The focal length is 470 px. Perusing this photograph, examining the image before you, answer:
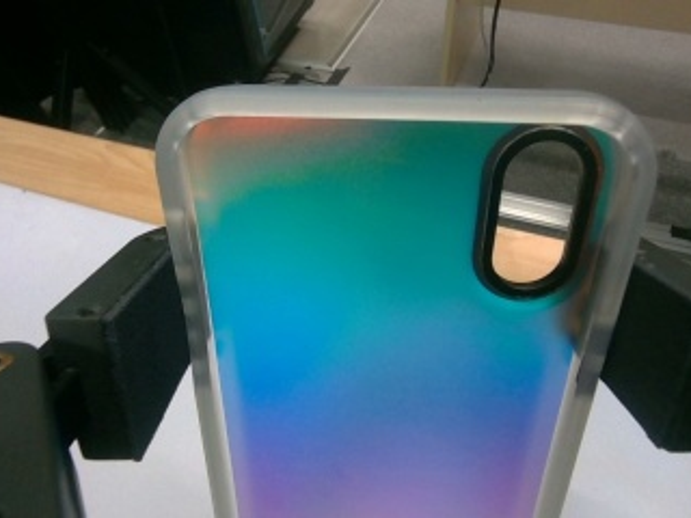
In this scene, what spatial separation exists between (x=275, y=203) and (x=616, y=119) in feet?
0.177

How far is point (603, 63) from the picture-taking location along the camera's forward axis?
161.2 cm

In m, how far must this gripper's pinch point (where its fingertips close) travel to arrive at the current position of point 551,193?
1.313

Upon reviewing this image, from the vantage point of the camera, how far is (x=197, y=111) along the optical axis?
0.239ft

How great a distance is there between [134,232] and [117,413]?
37.5 cm

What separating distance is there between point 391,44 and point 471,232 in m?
1.882

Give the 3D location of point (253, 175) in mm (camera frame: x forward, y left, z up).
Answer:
(76, 15, 14)

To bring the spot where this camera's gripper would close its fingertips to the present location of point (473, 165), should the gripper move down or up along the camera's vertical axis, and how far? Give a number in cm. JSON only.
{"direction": "up", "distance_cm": 2.1}

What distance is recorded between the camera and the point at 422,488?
0.339ft

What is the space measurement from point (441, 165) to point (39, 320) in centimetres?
39.2

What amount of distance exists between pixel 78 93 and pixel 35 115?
0.240m

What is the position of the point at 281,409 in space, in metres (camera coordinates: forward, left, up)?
(0.095, 0.013, -0.030)

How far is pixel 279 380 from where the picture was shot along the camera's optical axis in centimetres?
9.2

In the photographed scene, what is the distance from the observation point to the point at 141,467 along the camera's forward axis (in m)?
0.295

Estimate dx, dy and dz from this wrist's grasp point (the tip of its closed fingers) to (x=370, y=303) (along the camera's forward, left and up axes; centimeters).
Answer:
(-2.7, 0.5, -0.2)

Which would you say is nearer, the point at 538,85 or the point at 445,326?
the point at 445,326

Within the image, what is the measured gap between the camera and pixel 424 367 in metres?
0.090

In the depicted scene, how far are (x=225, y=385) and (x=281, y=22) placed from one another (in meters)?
1.876

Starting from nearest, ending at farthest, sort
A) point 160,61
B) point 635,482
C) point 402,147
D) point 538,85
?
point 402,147 → point 635,482 → point 160,61 → point 538,85

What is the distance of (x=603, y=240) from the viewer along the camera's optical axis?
7.7cm

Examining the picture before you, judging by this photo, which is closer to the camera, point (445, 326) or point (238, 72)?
point (445, 326)

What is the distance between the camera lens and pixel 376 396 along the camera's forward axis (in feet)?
0.305

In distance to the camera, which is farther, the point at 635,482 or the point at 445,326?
the point at 635,482

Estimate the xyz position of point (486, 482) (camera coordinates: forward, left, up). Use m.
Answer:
(0.101, -0.031, -0.048)

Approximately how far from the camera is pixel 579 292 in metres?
0.082

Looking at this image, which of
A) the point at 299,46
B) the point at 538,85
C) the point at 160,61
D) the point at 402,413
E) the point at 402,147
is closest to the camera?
the point at 402,147

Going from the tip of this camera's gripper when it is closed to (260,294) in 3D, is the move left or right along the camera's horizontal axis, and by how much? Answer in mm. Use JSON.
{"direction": "left", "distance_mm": 25}
